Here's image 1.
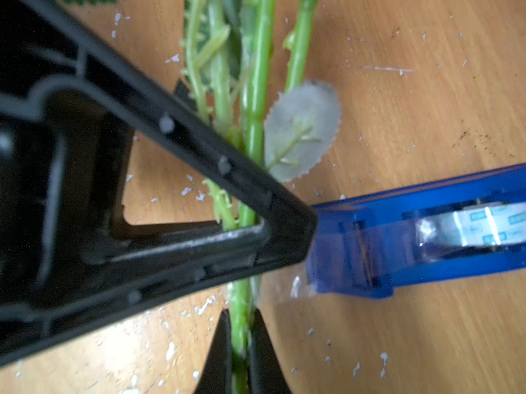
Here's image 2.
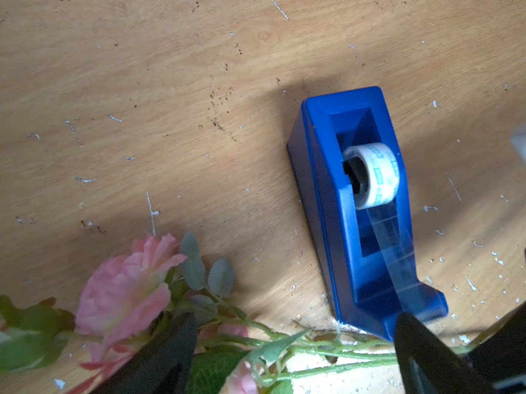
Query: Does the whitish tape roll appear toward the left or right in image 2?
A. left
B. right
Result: B
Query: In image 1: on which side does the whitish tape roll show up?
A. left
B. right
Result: B
